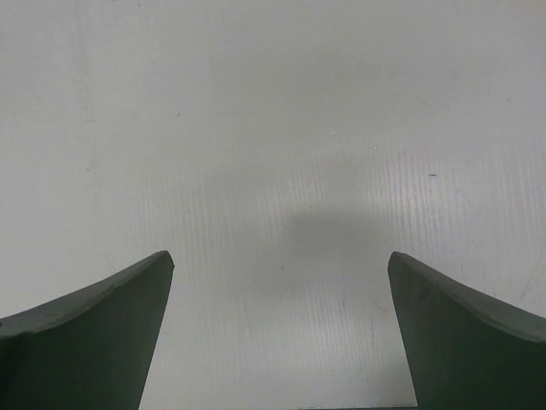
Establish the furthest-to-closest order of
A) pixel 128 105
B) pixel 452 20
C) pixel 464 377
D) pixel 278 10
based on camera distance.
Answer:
pixel 128 105
pixel 278 10
pixel 452 20
pixel 464 377

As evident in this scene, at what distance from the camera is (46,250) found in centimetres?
35.1

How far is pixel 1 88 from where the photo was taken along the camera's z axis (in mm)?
359

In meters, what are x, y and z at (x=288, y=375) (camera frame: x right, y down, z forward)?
(0.013, 0.143, 0.308)

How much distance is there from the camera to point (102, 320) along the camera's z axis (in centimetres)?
9.5

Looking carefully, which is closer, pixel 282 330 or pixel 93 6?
pixel 282 330

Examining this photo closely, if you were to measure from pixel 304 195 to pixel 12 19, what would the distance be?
31.7cm

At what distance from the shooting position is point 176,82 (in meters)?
0.324

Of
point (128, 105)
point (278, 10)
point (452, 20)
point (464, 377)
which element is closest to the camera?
point (464, 377)

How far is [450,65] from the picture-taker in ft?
0.922

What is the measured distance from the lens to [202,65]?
31.9 cm

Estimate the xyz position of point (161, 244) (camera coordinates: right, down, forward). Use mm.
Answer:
(-98, 35, 329)

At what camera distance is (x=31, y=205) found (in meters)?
0.354

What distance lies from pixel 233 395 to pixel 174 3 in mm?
338

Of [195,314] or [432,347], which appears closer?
[432,347]

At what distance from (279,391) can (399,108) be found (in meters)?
0.250

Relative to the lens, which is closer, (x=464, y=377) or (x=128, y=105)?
(x=464, y=377)

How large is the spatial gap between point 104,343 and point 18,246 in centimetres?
32.9

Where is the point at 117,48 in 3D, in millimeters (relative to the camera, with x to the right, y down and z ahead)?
(-136, -137, 335)

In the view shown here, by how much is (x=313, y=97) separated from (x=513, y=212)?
0.174 m

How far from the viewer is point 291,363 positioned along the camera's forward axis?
307mm

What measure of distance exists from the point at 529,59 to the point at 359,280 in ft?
0.672

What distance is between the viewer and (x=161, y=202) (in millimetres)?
328
